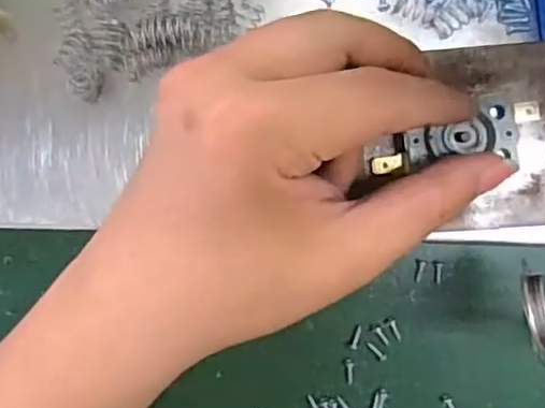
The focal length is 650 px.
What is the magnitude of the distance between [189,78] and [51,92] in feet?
0.36

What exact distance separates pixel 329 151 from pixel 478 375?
0.15 meters

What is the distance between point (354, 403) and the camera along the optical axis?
285 millimetres

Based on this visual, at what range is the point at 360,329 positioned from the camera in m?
0.28

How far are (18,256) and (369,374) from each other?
0.520ft

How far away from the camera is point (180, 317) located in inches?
7.83

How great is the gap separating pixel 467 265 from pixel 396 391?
0.194ft

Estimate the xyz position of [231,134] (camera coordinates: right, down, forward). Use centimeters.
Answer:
(-1.1, -1.8, 16.6)

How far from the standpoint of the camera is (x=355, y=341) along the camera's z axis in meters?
0.28

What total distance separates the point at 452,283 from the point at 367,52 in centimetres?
12.6

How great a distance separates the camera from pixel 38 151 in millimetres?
262

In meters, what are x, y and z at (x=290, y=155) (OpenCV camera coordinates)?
(0.005, -0.013, 0.169)

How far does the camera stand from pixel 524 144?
0.23 meters

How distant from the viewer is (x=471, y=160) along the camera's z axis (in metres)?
0.20

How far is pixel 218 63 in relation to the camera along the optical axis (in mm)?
177

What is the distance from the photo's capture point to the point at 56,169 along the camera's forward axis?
262 millimetres

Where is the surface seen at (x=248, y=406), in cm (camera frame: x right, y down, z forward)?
(-1.0, 8.2, 28.7)

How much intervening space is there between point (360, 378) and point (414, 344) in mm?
26
